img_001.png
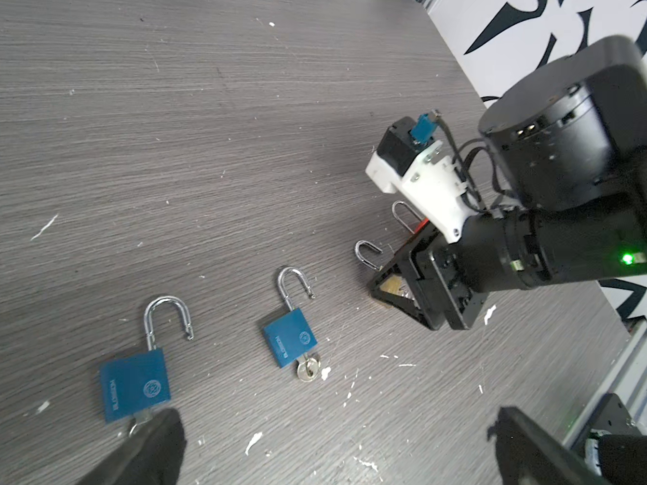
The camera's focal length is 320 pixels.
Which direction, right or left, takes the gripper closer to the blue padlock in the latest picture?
Left
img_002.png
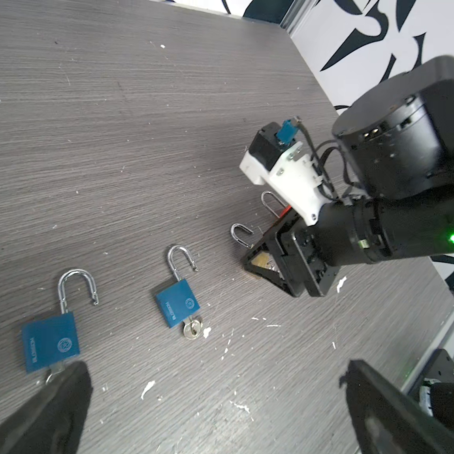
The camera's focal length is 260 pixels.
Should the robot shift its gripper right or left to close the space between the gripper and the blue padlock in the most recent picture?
Left
